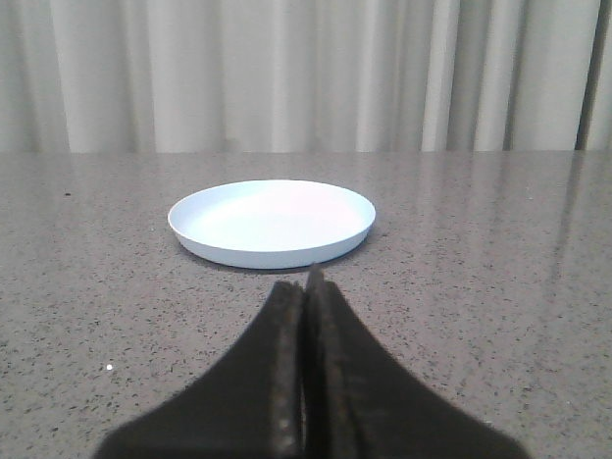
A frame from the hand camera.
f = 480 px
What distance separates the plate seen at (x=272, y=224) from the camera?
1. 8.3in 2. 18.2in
2
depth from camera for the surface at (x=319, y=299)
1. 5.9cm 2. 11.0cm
2
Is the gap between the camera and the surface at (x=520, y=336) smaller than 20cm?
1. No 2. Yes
1
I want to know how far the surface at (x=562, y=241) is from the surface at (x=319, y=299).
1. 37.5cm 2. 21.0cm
1
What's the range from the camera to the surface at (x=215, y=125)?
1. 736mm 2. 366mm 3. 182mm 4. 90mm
1
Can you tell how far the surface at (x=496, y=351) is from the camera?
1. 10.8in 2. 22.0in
1
